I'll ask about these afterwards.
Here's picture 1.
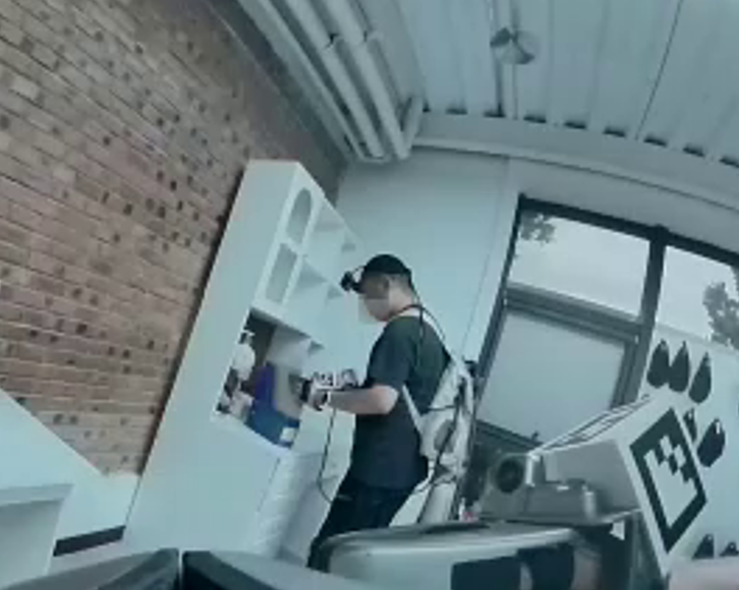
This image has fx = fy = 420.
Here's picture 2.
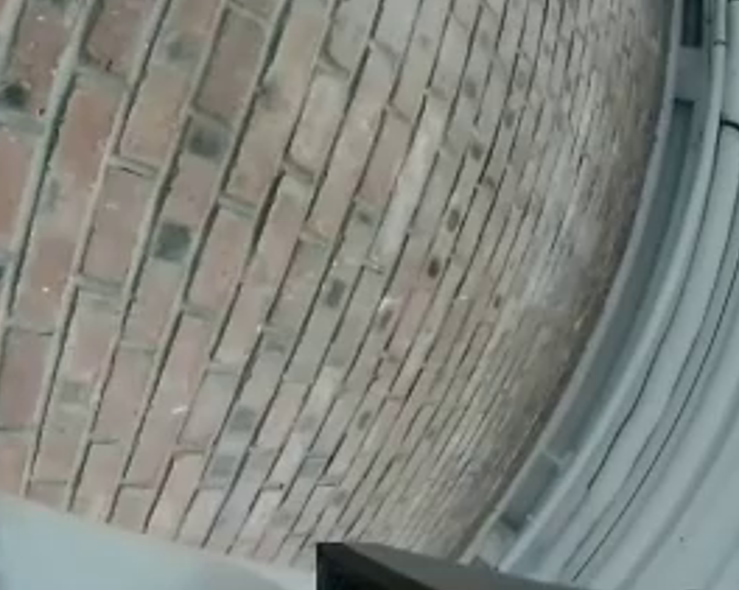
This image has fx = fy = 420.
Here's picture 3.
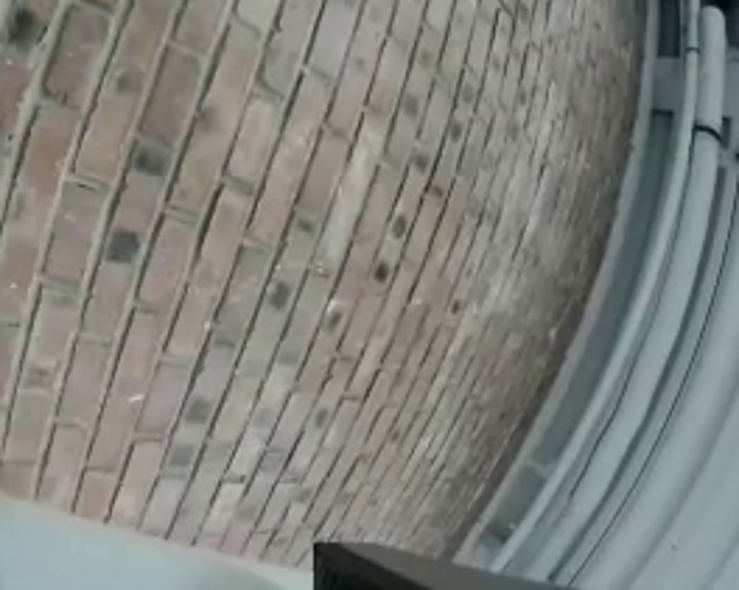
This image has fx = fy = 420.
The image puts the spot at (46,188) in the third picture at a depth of 0.34 m.
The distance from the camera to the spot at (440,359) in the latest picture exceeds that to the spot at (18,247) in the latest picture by 0.58 m.
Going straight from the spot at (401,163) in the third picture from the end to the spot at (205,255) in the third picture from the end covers 1.66 m.
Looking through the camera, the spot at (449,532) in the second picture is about 1.23 m away.
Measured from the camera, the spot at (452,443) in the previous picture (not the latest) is 0.96 m away.
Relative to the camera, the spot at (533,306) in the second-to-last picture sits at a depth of 1.00 m.
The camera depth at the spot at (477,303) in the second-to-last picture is 0.82 m.
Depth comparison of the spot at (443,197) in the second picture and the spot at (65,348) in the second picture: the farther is the spot at (443,197) in the second picture.
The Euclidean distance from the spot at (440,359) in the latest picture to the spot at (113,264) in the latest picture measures 0.67 m.
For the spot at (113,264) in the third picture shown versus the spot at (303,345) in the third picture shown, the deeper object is the spot at (303,345) in the third picture shown.
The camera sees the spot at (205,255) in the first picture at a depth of 1.77 m.
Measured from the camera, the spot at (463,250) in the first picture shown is 2.79 m away.
